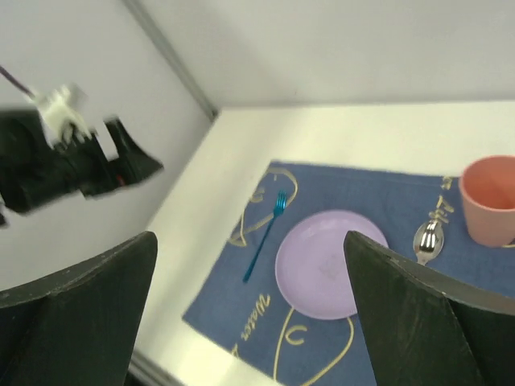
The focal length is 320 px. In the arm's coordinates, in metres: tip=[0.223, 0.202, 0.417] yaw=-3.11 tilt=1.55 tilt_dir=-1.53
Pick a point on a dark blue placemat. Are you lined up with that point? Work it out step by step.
Dark blue placemat: pixel (301, 350)
Going straight down, the gripper lands at: (370, 375)
Error right in the image ≈ -0.099 m
Error up in the image ≈ 0.044 m
Image right, in the arm's axes = (cos(yaw), sin(yaw)) = (cos(-3.11), sin(-3.11)) = (-1.000, -0.032)
Image up, in the arm's axes = (-sin(yaw), cos(yaw)) = (0.032, -1.000)
Move = error right × image right + error up × image up = -0.099 × (-1.000, -0.032) + 0.044 × (0.032, -1.000) = (0.100, -0.041) m
Target = tip + move = (0.223, 0.202) + (0.100, -0.041) = (0.323, 0.161) m
Length of the move = √(0.100² + (-0.041)²) = 0.108 m
Lined up (within 0.02 m)? 0.108 ≥ 0.02, so no
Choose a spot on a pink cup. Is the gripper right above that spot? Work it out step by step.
Pink cup: pixel (487, 182)
Going straight down, the gripper lands at: (370, 375)
Error right in the image ≈ 0.221 m
Error up in the image ≈ 0.213 m
Image right, in the arm's axes = (cos(yaw), sin(yaw)) = (cos(-3.11), sin(-3.11)) = (-1.000, -0.032)
Image up, in the arm's axes = (-sin(yaw), cos(yaw)) = (0.032, -1.000)
Move = error right × image right + error up × image up = 0.221 × (-1.000, -0.032) + 0.213 × (0.032, -1.000) = (-0.214, -0.220) m
Target = tip + move = (0.223, 0.202) + (-0.214, -0.220) = (0.009, -0.018) m
Length of the move = √((-0.214)² + (-0.220)²) = 0.307 m
Lined up (within 0.02 m)? 0.307 ≥ 0.02, so no
